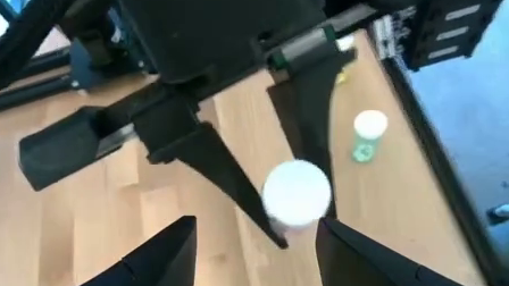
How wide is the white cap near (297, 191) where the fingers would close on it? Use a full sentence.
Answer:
To fit around the white cap near (297, 191), the fingers should spread 2.8cm.
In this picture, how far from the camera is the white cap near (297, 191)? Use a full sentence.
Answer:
The camera sees the white cap near (297, 191) at a depth of 14.9cm.
